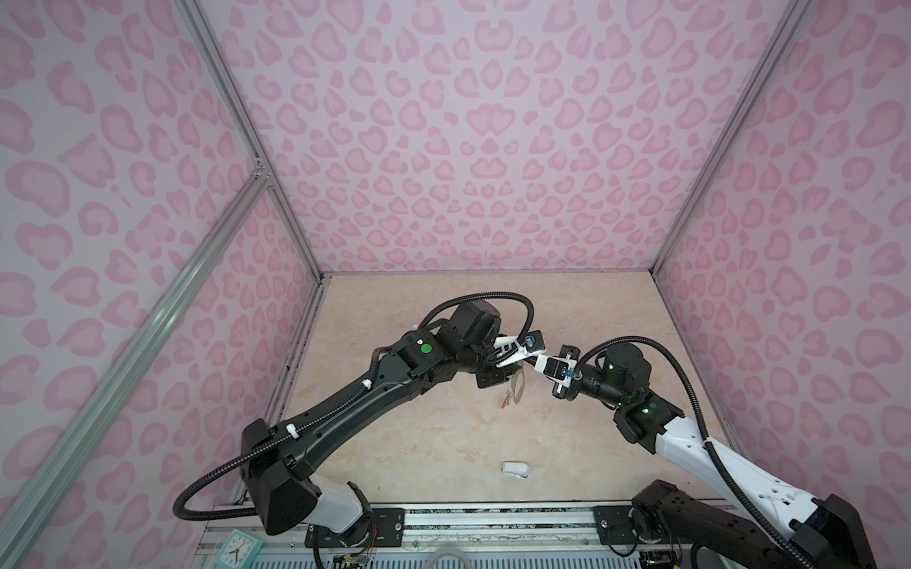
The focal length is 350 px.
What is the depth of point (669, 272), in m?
1.201
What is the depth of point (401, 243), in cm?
116.6
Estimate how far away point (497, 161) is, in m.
0.967
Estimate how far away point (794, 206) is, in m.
0.749
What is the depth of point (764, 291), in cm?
83.0
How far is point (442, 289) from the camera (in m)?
1.189
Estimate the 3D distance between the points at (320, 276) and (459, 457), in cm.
78.4
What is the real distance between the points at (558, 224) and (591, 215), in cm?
10.0
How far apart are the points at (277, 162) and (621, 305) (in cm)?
109.3
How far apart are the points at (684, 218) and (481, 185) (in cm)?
62.1
